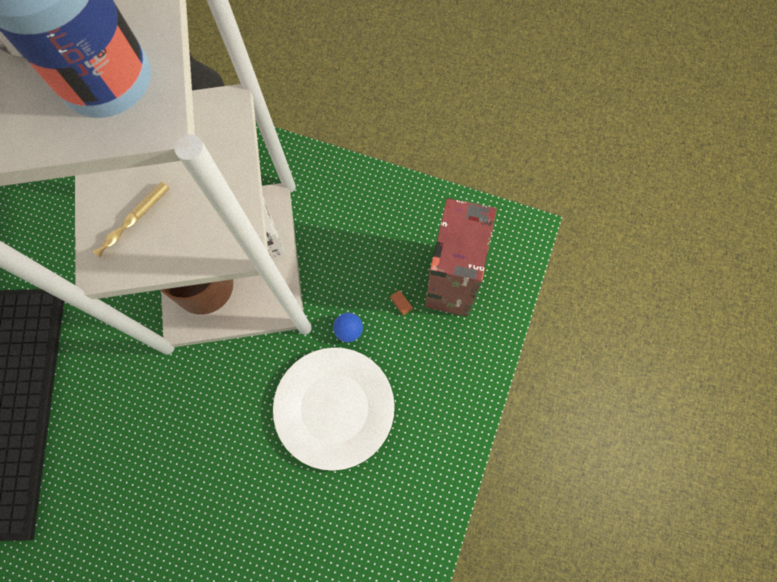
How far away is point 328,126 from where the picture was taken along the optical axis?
1.979 metres

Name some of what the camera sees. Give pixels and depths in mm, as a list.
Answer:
- box [460, 256]: 798 mm

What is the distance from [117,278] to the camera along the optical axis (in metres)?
0.691

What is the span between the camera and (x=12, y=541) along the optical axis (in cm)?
88.4

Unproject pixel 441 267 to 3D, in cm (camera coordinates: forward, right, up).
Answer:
(79.5, 6.5, 2.9)

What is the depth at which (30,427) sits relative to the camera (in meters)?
0.910

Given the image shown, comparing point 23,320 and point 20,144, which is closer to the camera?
point 20,144

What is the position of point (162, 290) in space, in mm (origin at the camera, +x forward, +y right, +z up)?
(878, -309, 1)

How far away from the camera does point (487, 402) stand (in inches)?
36.36

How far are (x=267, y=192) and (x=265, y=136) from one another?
15.9 centimetres

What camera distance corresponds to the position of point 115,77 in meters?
0.418

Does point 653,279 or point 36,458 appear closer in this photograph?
point 36,458

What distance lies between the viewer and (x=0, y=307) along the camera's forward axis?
0.962m

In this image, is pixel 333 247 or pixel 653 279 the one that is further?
pixel 653 279

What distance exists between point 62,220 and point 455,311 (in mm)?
637

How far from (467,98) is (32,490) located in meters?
1.597

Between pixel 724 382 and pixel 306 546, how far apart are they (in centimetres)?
133.6

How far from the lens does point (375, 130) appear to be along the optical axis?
1972 mm
